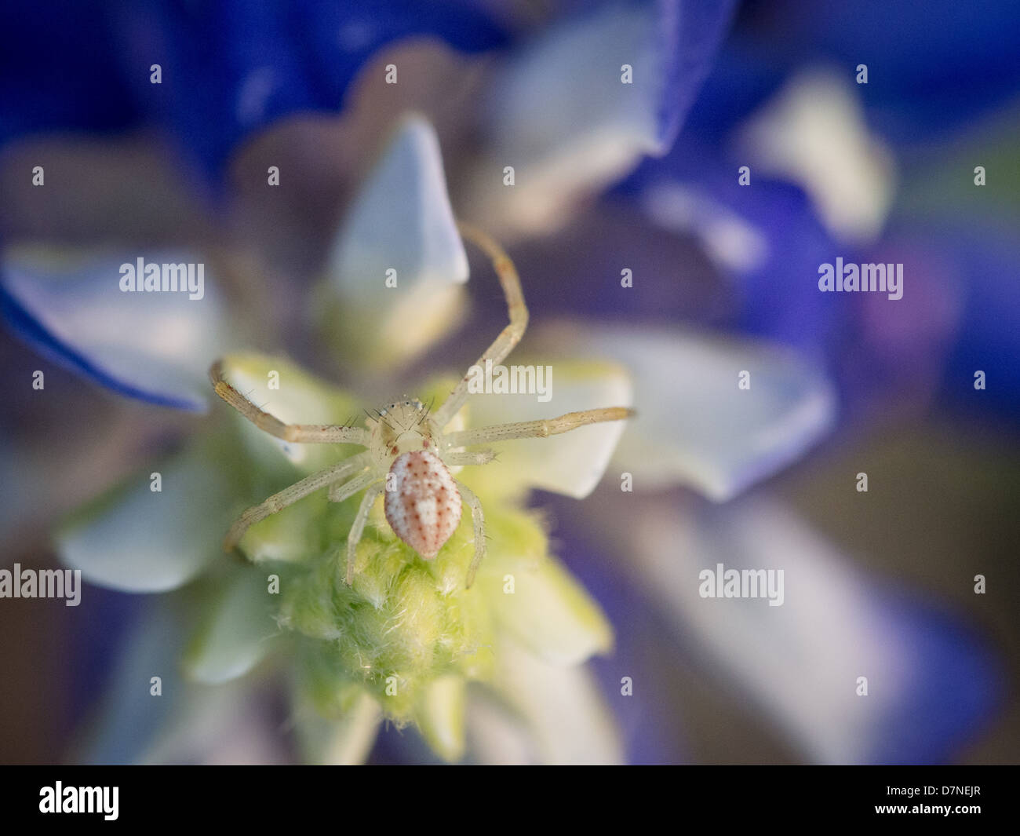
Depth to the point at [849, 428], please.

It's 6.4 centimetres away.

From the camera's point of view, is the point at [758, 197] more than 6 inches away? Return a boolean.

false

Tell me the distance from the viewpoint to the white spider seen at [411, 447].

The white spider seen at [411, 447] sits about 5.7 centimetres away.

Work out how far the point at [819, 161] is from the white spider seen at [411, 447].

Looks like 1.8 centimetres.

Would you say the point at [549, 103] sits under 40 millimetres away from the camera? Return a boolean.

false

